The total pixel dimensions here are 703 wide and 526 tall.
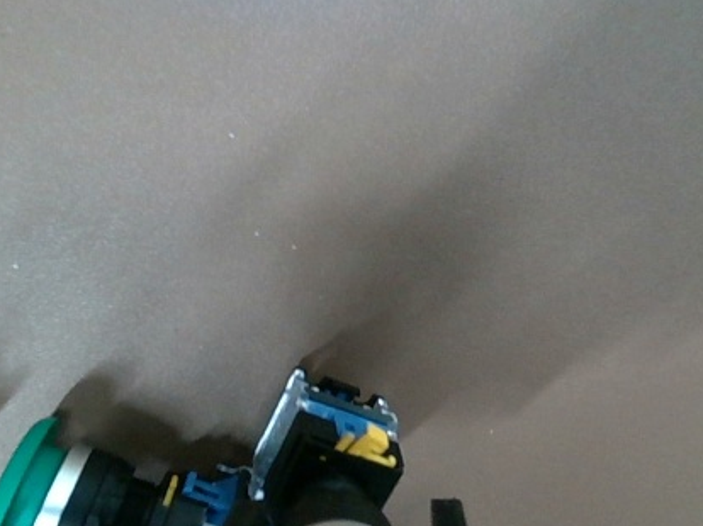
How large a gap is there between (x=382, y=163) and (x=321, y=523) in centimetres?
9.1

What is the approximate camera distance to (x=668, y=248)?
18.0 centimetres

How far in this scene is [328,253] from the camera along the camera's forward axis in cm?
18.1

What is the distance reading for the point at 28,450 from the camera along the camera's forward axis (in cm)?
17.4

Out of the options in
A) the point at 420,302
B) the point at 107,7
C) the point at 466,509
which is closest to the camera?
the point at 107,7

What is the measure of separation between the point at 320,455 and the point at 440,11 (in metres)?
0.113

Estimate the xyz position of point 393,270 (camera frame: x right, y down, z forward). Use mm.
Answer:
(12, 2, 182)

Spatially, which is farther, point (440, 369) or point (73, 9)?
point (440, 369)

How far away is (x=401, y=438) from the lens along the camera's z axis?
0.199m

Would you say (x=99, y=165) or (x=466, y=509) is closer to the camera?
(x=99, y=165)

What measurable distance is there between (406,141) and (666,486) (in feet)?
0.457

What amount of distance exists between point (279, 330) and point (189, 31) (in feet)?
0.266

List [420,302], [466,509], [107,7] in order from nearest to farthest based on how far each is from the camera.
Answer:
[107,7] → [420,302] → [466,509]

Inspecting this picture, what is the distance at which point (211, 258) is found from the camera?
0.595ft

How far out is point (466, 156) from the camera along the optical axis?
0.568 feet

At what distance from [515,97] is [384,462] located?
9.8cm

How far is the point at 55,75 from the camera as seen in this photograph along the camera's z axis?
16.8cm

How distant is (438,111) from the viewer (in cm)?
17.0

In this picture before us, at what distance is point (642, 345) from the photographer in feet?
0.619

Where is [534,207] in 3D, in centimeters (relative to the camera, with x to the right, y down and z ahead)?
(5.0, -1.5, 17.7)

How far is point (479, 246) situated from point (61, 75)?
0.378 ft

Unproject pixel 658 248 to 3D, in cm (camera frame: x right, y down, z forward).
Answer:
(8.6, -0.4, 18.0)
